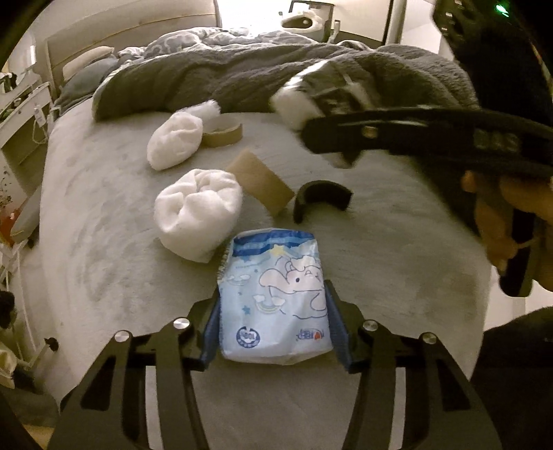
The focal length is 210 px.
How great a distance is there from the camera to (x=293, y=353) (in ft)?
0.277

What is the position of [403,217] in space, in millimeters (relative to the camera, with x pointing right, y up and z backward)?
(115, 10, -165)

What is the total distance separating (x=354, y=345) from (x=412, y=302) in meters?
0.084

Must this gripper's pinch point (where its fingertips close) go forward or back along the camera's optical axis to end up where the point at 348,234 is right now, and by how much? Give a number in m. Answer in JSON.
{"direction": "forward", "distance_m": 0.021}

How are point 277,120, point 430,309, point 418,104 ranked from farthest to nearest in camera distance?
point 277,120, point 418,104, point 430,309

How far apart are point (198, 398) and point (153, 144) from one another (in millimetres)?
218

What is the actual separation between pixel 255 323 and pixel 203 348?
1.16 inches

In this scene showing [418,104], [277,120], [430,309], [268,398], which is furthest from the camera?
[277,120]

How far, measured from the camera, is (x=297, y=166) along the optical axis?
0.196 m

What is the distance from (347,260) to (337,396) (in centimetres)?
8.9

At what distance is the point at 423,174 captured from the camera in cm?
20.6

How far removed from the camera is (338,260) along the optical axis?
0.451ft

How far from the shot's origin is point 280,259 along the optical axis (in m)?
0.109

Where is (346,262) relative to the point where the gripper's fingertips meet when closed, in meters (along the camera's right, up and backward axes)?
(0.049, 0.012, -0.006)

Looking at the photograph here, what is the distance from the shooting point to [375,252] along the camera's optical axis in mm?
143

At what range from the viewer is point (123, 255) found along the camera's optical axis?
13.1cm

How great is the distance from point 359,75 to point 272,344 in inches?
11.98

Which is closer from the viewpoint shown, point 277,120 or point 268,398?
point 268,398

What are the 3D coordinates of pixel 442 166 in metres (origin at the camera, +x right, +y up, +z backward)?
(0.193, 0.071, -0.179)

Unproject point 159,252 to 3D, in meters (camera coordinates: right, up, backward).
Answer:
(-0.082, -0.017, -0.135)

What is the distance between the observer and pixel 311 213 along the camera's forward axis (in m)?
0.162

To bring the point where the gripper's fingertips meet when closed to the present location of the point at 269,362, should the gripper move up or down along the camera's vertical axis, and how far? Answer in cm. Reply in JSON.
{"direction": "down", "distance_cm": 2.7}

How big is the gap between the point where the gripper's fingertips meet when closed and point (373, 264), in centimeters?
7.1

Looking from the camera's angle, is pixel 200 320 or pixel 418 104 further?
pixel 418 104

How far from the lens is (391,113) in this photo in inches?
2.69

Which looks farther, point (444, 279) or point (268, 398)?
point (444, 279)

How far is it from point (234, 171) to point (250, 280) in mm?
76
